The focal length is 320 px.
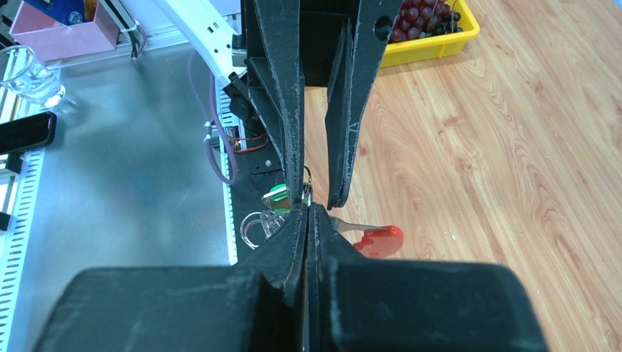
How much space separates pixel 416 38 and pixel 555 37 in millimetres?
297

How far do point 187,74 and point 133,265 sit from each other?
0.384 m

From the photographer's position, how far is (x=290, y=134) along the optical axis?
0.453 feet

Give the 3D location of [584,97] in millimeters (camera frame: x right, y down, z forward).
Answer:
(495, -138, 557)

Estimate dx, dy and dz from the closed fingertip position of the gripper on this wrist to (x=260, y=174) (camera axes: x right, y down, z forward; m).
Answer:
(-0.075, -0.017, 0.386)

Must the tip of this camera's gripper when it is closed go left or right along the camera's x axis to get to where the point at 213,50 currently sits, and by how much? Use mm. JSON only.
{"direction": "left", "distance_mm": 121}

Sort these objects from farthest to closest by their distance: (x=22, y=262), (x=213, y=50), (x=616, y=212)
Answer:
(x=22, y=262) > (x=616, y=212) > (x=213, y=50)

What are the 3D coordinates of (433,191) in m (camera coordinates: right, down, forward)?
(0.203, 0.028, 0.506)

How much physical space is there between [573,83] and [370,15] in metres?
0.648

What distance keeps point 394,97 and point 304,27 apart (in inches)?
18.45

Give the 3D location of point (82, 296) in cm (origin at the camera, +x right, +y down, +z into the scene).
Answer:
(-2.4, 1.3, 3.3)

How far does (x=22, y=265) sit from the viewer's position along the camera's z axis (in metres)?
0.505

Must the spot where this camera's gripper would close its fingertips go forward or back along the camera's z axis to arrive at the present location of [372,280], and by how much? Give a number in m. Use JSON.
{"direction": "back", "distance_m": 0.116}

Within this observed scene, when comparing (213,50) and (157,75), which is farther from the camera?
(157,75)

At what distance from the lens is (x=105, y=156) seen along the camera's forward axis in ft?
1.900

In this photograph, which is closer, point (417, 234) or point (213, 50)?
point (213, 50)

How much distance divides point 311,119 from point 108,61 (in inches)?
18.85

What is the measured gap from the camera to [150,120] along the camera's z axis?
60.5cm

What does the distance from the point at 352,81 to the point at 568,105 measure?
2.013 ft

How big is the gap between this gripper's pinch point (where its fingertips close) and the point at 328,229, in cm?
4.4

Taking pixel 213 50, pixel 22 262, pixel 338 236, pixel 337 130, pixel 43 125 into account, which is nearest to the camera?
pixel 338 236

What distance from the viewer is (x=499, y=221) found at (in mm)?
478

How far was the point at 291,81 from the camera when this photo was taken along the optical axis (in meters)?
0.132

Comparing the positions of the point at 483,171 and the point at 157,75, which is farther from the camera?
the point at 157,75

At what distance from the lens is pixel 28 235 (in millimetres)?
526

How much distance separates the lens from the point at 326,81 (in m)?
0.189

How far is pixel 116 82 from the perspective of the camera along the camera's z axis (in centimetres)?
65.4
